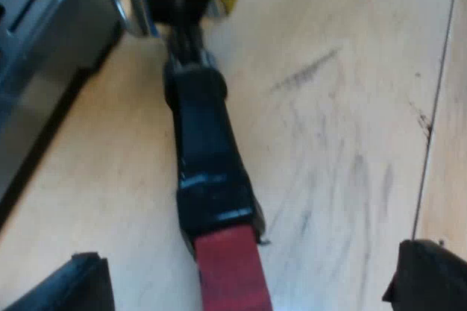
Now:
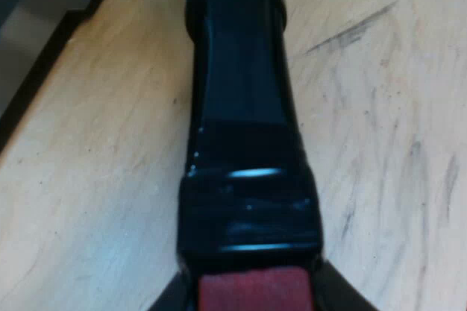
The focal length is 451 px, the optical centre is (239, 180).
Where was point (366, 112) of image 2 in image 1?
[318, 134]
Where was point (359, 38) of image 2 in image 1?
[312, 77]
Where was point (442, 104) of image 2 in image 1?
[379, 125]
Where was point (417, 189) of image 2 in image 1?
[360, 192]
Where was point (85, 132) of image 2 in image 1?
[95, 162]
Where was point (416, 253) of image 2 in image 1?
[360, 242]
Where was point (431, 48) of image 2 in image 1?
[370, 81]
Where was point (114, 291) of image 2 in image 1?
[121, 284]
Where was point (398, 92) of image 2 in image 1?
[344, 118]
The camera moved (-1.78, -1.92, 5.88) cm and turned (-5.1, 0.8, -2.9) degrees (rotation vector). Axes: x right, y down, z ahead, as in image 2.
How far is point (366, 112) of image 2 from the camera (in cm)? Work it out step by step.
In image 1: (318, 134)
Lens distortion: small
Corrected for the turn = (318, 134) rotated by (5.1, -0.8, 2.9) degrees = (316, 97)
Parallax in x = 316 - 366 = -50 px
Pixels from centre = 316 - 239 = 77 px
Depth = (focal length · move right - pixels from centre · move ahead) / parallax = (451 · (-1.78) - 77 · 5.88) / (-50) = (-802.78 - 452.76) / (-50) = -1255.54 / (-50) = 25.1 cm
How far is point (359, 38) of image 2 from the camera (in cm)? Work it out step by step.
In image 1: (312, 77)
Lens distortion: small
Corrected for the turn = (312, 77) rotated by (5.1, -0.8, 2.9) degrees = (314, 38)
Parallax in x = 314 - 359 = -45 px
Pixels from centre = 314 - 239 = 75 px
Depth = (focal length · move right - pixels from centre · move ahead) / parallax = (451 · (-1.78) - 75 · 5.88) / (-45) = (-802.78 - 441) / (-45) = -1243.78 / (-45) = 27.6 cm
